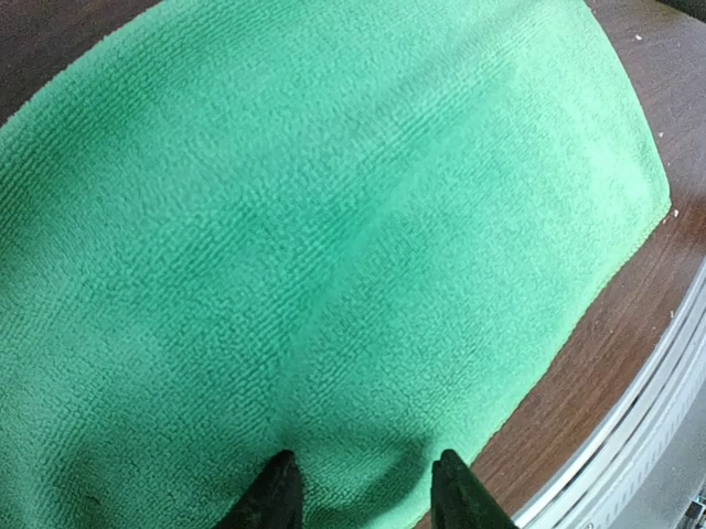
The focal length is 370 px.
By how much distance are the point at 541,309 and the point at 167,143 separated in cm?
11.4

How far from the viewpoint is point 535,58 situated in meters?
0.099

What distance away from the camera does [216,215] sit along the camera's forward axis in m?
0.069

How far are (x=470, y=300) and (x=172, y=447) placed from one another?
8.4 centimetres

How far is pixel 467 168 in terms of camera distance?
0.303 feet

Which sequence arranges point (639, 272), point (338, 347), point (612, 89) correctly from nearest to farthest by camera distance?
1. point (338, 347)
2. point (612, 89)
3. point (639, 272)

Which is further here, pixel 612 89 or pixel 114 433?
pixel 612 89

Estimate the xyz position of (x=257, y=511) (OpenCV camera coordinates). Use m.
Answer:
(-0.021, 0.048, 0.063)

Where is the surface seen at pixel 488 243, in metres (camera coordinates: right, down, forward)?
(0.035, -0.009, 0.098)

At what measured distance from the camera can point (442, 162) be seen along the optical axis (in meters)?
0.089

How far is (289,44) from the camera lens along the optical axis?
6.9cm

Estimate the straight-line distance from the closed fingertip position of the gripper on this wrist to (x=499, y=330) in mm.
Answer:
55

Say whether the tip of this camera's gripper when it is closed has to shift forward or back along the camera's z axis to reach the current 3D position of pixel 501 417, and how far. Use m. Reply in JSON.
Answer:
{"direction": "forward", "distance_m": 0.019}

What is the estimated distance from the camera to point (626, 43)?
14.7 centimetres

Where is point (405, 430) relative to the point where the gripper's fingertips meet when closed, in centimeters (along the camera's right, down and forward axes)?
(1.1, -1.1, 0.0)

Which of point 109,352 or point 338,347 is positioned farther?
point 338,347

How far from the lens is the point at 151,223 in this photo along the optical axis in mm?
64

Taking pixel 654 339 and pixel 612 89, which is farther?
pixel 654 339

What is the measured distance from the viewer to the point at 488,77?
9.1 cm

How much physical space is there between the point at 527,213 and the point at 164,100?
0.327 feet

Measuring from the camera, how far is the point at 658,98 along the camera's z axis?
0.543 feet

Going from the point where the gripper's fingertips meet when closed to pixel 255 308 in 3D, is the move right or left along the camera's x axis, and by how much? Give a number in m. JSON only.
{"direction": "left", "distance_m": 0.023}

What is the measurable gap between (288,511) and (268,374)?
3.6 cm

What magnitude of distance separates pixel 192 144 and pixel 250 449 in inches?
2.72

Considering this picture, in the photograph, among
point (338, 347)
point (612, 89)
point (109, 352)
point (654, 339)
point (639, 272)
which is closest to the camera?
point (109, 352)

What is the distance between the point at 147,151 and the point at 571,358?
0.168 metres

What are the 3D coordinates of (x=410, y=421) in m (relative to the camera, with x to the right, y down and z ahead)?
(0.013, 0.039, 0.094)
